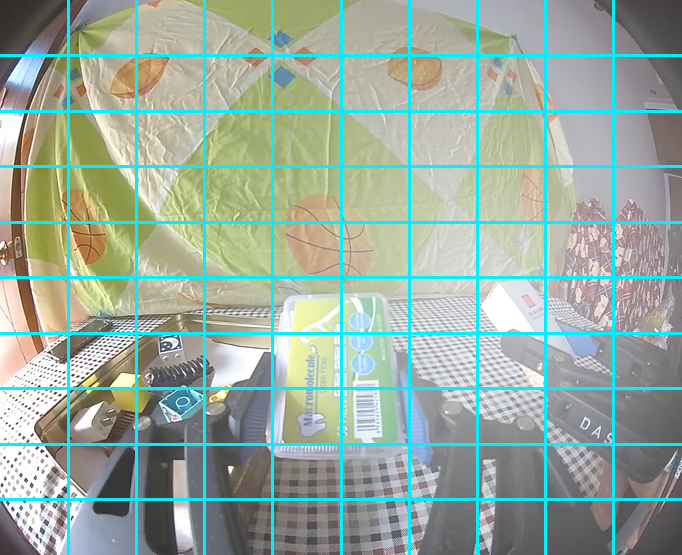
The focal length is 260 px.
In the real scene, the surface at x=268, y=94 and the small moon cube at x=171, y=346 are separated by 42.1 cm, point to point.
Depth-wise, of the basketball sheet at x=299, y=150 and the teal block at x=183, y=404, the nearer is the teal block.
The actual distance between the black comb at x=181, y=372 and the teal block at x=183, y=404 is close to 4.3 cm.
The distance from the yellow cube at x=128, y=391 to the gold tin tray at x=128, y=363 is 8.0 cm.
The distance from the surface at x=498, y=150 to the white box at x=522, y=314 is 52.8 cm.
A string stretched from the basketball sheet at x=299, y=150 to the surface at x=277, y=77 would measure 15.5 cm.
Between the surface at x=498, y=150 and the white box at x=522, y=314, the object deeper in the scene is the surface at x=498, y=150.
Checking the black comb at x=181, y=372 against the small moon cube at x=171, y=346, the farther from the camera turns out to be the small moon cube.
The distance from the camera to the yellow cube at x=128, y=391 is 16.7 cm.
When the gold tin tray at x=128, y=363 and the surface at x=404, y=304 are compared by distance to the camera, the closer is the gold tin tray at x=128, y=363.
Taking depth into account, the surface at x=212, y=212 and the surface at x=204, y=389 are 29.7 cm apart.
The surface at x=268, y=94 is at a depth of 34.4 cm.
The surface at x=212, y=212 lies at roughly 39.3 cm from the camera.
